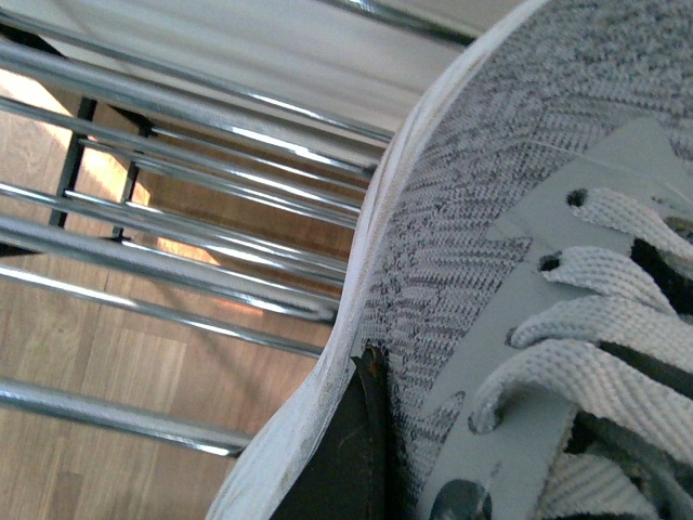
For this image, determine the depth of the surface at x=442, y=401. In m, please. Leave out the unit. 0.069
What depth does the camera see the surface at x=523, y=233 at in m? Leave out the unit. 0.071
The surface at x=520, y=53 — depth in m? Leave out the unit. 0.090
